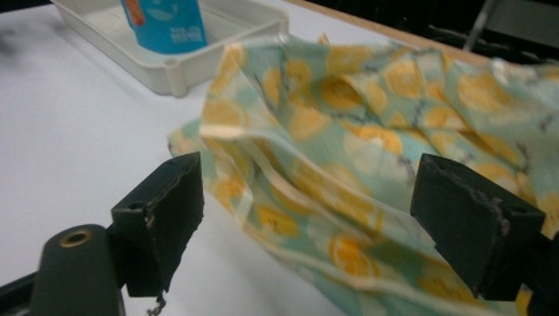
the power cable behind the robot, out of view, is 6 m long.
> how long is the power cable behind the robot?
the power cable is 6 m long.
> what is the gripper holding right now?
nothing, it looks open
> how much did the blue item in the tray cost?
i can't tell its price from a photo.
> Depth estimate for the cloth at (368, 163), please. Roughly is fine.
13 cm
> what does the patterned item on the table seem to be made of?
thin fabric
